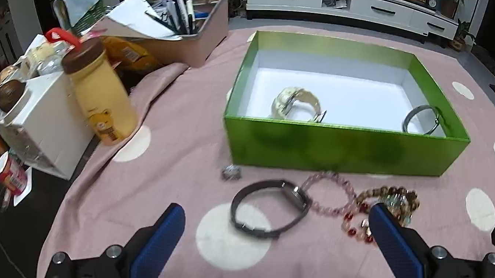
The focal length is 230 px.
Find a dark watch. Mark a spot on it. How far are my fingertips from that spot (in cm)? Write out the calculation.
Where the fingertips would meet: at (275, 199), depth: about 13.1 cm
Dark watch: at (293, 193), depth: about 20.7 cm
Forward = object depth - fingertip depth = 20.7 - 13.1 = 7.6 cm
Right of the fingertips: about 1.6 cm
Down from the fingertips: about 1.5 cm
Straight-line distance = sqrt(forward^2 + right^2 + down^2) = sqrt(7.6^2 + 1.6^2 + 1.5^2) = 7.9 cm
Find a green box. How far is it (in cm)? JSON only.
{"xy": [264, 141], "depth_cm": 21.7}
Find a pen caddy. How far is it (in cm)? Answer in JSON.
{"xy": [191, 50], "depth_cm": 35.8}
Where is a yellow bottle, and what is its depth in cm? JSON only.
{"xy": [103, 98], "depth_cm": 21.5}
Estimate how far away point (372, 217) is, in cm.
10.5
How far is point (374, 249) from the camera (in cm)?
19.0
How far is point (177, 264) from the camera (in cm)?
17.3
